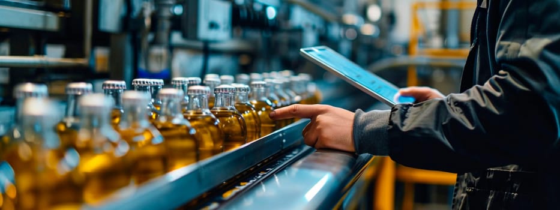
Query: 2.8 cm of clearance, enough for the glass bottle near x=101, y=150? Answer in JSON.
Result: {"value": false}
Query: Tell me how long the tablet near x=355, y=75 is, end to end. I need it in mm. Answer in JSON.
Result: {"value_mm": 235}
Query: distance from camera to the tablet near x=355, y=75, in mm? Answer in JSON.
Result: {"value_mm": 1642}
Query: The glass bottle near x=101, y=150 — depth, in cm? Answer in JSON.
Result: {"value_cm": 108.5}
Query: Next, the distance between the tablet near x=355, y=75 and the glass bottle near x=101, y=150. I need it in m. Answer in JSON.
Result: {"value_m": 0.673}
